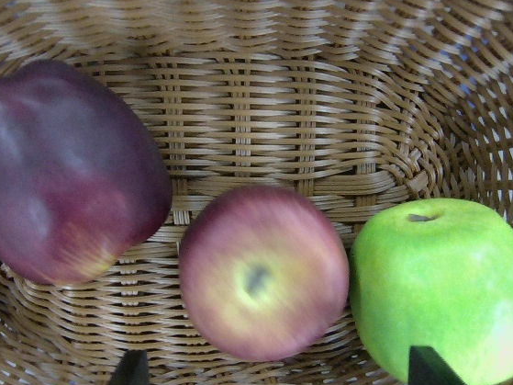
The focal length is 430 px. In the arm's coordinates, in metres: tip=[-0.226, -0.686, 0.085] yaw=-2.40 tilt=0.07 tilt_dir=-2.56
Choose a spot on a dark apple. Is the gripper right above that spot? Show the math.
Dark apple: pixel (54, 172)
Going straight down, the gripper lands at: (271, 344)
Offset right in the image ≈ -0.075 m
Offset up in the image ≈ 0.072 m
Image right, in the arm's axes = (cos(yaw), sin(yaw)) = (cos(-2.40), sin(-2.40)) = (-0.737, -0.675)
Image up, in the arm's axes = (-sin(yaw), cos(yaw)) = (0.675, -0.737)
Move = offset right × image right + offset up × image up = -0.075 × (-0.737, -0.675) + 0.072 × (0.675, -0.737) = (0.104, -0.002) m
Target = tip + move = (-0.226, -0.686) + (0.104, -0.002) = (-0.122, -0.688) m
Length of the move = √(0.104² + (-0.002)²) = 0.104 m
Lined up (within 0.02 m)? 0.104 ≥ 0.02, so no
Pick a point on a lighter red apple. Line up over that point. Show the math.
Lighter red apple: pixel (262, 274)
Going straight down, the gripper lands at: (271, 344)
Offset right in the image ≈ -0.003 m
Offset up in the image ≈ 0.030 m
Image right, in the arm's axes = (cos(yaw), sin(yaw)) = (cos(-2.40), sin(-2.40)) = (-0.737, -0.675)
Image up, in the arm's axes = (-sin(yaw), cos(yaw)) = (0.675, -0.737)
Move = offset right × image right + offset up × image up = -0.003 × (-0.737, -0.675) + 0.030 × (0.675, -0.737) = (0.022, -0.020) m
Target = tip + move = (-0.226, -0.686) + (0.022, -0.020) = (-0.204, -0.706) m
Length of the move = √(0.022² + (-0.020)²) = 0.030 m
Lined up before the move (within 0.02 m)? 0.030 ≥ 0.02, so no
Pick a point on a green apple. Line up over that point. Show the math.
Green apple: pixel (444, 287)
Going straight down, the gripper lands at: (271, 344)
Offset right in the image ≈ 0.067 m
Offset up in the image ≈ 0.023 m
Image right, in the arm's axes = (cos(yaw), sin(yaw)) = (cos(-2.40), sin(-2.40)) = (-0.737, -0.675)
Image up, in the arm's axes = (-sin(yaw), cos(yaw)) = (0.675, -0.737)
Move = offset right × image right + offset up × image up = 0.067 × (-0.737, -0.675) + 0.023 × (0.675, -0.737) = (-0.034, -0.062) m
Target = tip + move = (-0.226, -0.686) + (-0.034, -0.062) = (-0.260, -0.748) m
Length of the move = √((-0.034)² + (-0.062)²) = 0.071 m
Lined up before the move (within 0.02 m)? 0.071 ≥ 0.02, so no
